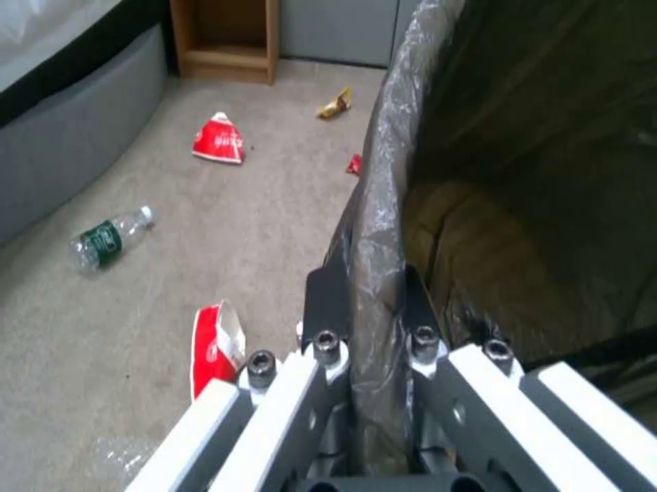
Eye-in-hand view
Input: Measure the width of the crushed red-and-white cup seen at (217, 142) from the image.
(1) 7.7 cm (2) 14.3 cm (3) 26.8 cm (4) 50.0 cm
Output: (2)
